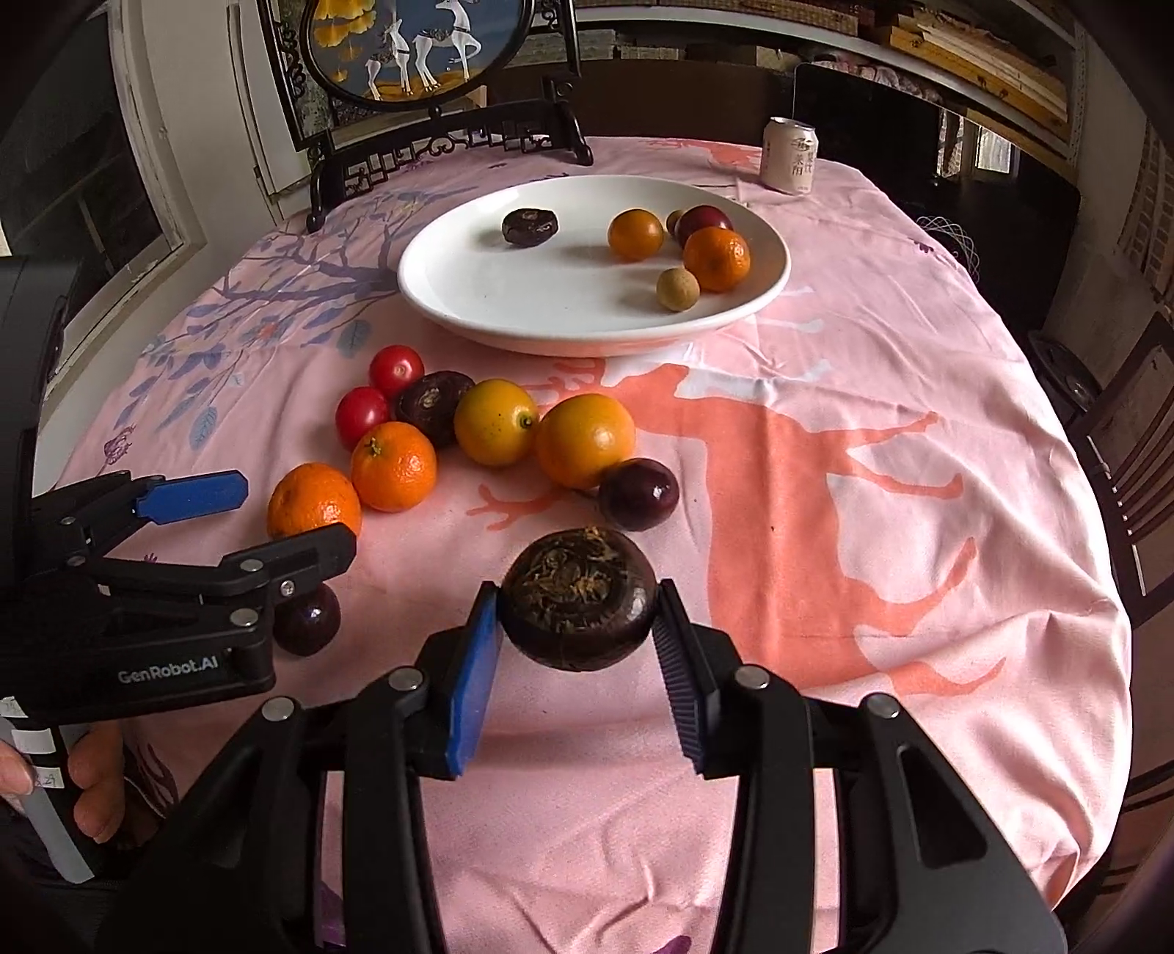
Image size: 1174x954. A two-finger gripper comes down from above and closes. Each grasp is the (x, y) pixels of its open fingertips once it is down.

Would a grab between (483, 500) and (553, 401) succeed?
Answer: Yes

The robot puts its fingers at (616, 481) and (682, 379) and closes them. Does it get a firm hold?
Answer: No

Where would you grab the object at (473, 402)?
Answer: [[540, 525], [624, 398]]

